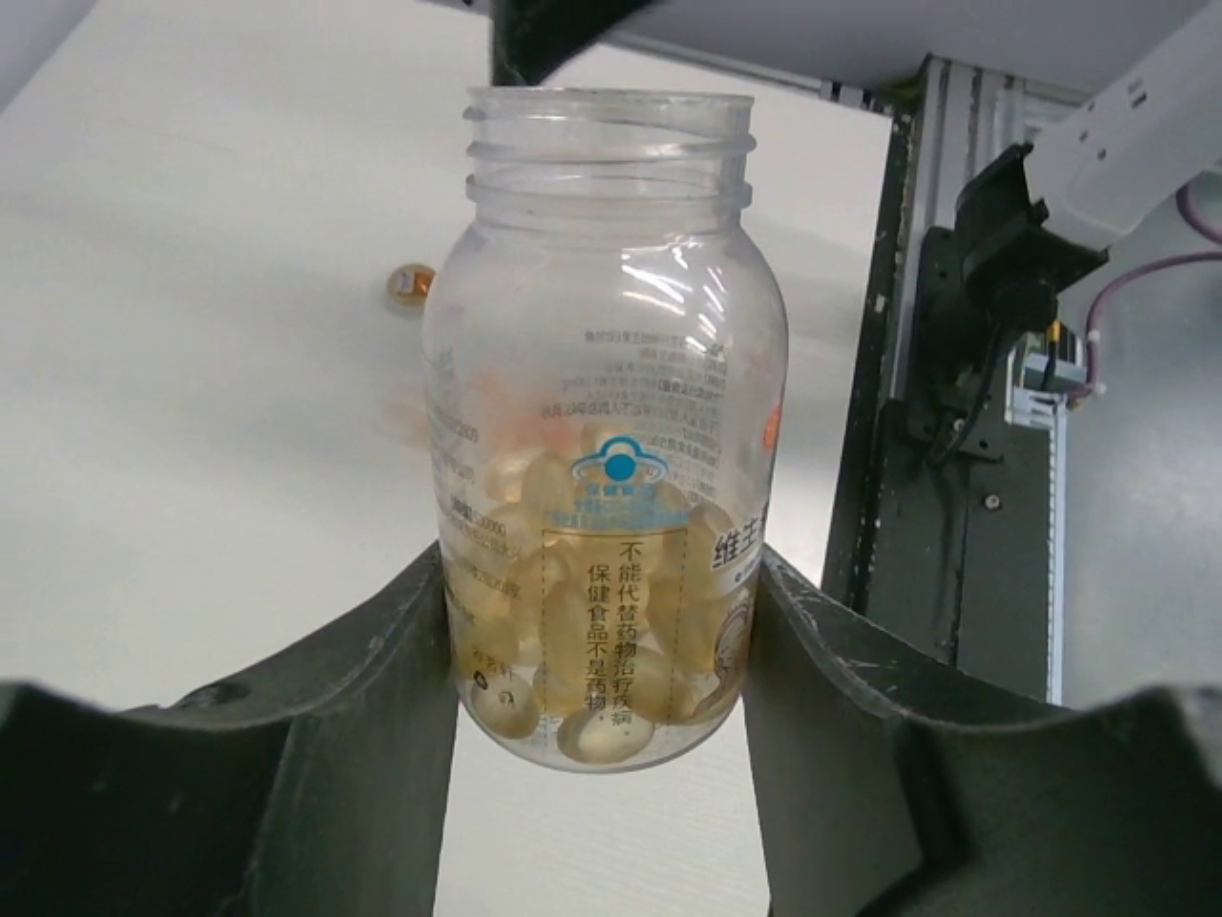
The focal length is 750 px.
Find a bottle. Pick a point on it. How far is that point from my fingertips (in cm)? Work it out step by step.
Where the fingertips would meet: at (608, 553), depth: about 14.9 cm
Bottle: at (608, 339), depth: about 8.9 cm
Ahead = object depth - fingertip depth = 8.9 - 14.9 = -6.0 cm
Right of the fingertips: about 0.1 cm
Down from the fingertips: about -3.3 cm
Distance = sqrt(ahead^2 + right^2 + down^2) = sqrt((-6.0)^2 + 0.1^2 + (-3.3)^2) = 6.8 cm
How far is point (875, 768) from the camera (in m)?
0.06
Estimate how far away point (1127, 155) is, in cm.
36.8
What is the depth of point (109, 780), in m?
0.05
